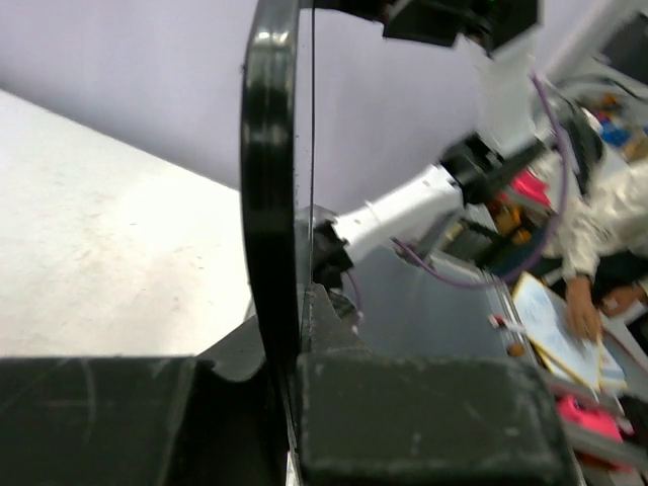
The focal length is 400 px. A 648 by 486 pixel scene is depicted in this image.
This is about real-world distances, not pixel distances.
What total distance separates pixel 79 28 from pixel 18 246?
450 millimetres

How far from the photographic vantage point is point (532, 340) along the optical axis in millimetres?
1041

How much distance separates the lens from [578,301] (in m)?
1.152

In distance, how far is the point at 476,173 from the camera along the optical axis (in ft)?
1.891

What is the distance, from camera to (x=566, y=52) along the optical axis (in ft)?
2.229

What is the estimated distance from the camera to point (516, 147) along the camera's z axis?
0.562m

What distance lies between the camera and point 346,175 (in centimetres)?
87.2

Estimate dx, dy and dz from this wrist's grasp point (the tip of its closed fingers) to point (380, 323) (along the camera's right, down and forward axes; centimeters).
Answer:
(12.6, 12.8, 60.3)

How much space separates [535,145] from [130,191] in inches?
26.40

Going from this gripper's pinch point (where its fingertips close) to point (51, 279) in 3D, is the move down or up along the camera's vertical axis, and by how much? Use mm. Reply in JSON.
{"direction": "down", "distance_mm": 28}

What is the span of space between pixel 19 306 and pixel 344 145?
2.029ft

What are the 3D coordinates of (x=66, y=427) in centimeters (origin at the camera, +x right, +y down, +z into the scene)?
(-2.0, 1.4, 3.1)

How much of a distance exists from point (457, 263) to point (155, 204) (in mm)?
738

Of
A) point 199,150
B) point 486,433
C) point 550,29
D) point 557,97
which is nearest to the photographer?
point 486,433

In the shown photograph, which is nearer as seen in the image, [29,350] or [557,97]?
[29,350]

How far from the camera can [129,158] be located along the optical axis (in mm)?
784

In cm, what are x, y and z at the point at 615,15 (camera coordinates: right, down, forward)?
(48.2, -37.3, 63.7)

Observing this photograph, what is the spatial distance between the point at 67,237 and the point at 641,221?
4.654 ft

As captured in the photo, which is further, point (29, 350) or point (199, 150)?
point (199, 150)

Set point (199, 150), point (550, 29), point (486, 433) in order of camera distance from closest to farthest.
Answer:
point (486, 433)
point (550, 29)
point (199, 150)

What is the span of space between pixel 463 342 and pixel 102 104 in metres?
0.893

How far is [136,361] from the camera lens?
0.113ft

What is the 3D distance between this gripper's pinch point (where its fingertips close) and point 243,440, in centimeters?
9.2

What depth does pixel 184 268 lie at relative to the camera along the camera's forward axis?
64.3 cm

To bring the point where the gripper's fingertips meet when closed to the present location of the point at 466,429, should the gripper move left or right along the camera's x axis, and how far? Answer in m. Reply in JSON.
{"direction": "right", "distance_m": 0.017}

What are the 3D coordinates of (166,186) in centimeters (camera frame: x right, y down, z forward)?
(-29.1, -11.7, 77.0)

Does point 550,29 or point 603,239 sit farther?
point 603,239
